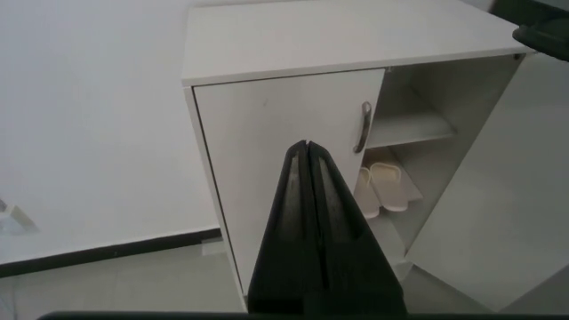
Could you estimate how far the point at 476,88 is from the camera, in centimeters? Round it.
56 centimeters
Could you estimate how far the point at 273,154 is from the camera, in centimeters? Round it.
43 centimeters
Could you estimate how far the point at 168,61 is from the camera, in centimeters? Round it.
61 centimeters
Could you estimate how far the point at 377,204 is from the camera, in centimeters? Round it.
76 centimeters
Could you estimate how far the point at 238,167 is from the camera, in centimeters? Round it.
43 centimeters
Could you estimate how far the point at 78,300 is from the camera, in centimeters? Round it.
94 centimeters
